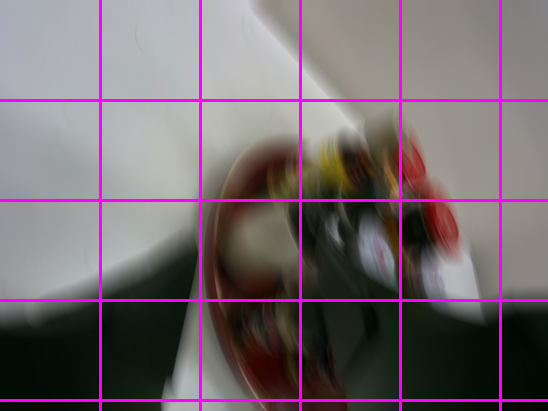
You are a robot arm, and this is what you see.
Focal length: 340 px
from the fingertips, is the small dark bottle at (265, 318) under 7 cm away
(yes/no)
No
